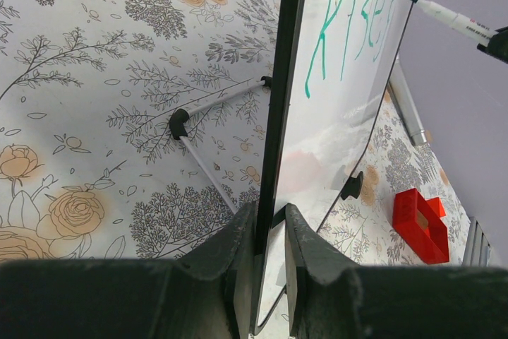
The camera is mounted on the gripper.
Prompt: Would the marker at pixel (461,24) mostly fit inside a crop of the image's right half? Return JSON.
Response: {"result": "yes"}

Prompt: Which way must the camera pan, right or left, for the marker at pixel (461,24) to leave the frame without ever passing the middle? Return JSON.
Response: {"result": "left"}

Prompt: Would the whiteboard at pixel (351,30) appear on the right or left if this photo were shown unmirrored? Return JSON.
Response: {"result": "right"}

